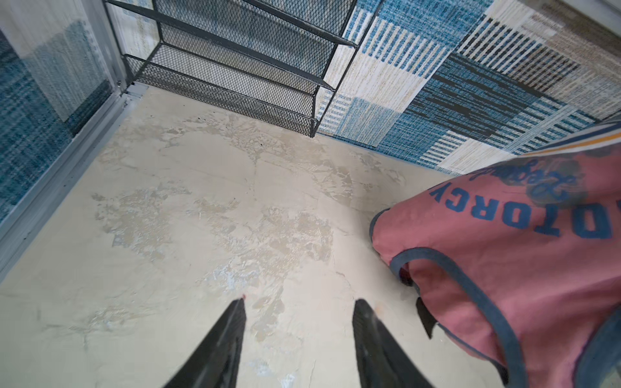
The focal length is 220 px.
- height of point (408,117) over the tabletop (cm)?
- 9.9cm
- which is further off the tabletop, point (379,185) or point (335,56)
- point (335,56)
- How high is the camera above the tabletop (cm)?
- 36.3cm
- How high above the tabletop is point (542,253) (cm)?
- 23.2cm
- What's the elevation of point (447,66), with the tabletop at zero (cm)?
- 22.1cm
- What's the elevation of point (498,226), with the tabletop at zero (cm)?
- 21.0cm
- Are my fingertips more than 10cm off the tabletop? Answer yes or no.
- yes
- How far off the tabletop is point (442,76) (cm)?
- 20.3cm
